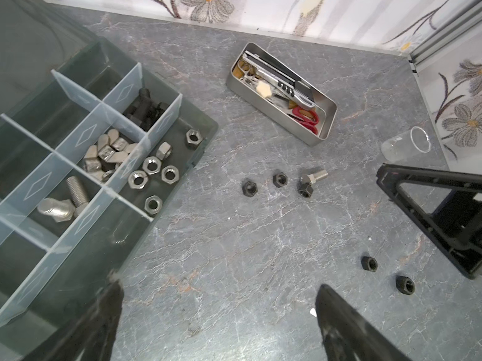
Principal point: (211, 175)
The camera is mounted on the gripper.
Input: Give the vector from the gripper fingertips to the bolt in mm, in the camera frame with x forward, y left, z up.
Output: [253, -162, 50]
